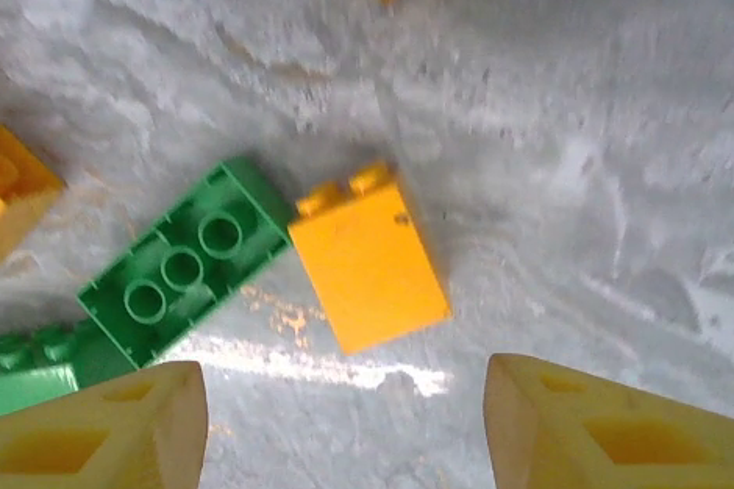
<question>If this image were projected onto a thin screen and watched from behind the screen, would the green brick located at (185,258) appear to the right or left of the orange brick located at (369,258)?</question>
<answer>right</answer>
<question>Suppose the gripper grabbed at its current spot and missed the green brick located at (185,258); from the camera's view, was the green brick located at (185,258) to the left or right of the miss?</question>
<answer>left</answer>
